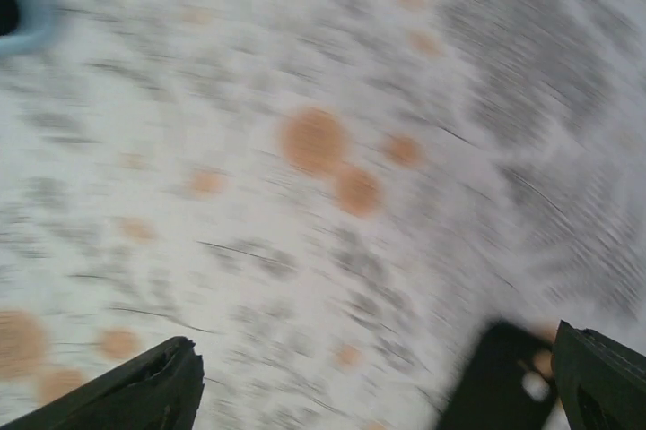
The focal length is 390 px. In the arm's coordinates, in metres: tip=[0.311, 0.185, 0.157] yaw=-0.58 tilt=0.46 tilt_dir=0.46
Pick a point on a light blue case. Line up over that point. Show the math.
Light blue case: pixel (33, 31)
Going straight down, the gripper lands at: (332, 261)
Gap right in the image ~ -0.150 m
Gap up in the image ~ 0.127 m
Image right, in the arm's axes = (cos(yaw), sin(yaw)) = (cos(-0.58), sin(-0.58)) = (0.836, -0.548)
Image up, in the arm's axes = (-sin(yaw), cos(yaw)) = (0.548, 0.836)
Move = gap right * image right + gap up * image up = -0.150 * (0.836, -0.548) + 0.127 * (0.548, 0.836) = (-0.056, 0.188) m
Target = tip + move = (0.311, 0.185) + (-0.056, 0.188) = (0.255, 0.373) m
Length of the move = sqrt((-0.056)**2 + 0.188**2) = 0.196 m
Lined up to begin with (within 0.02 m)? 0.196 >= 0.02, so no
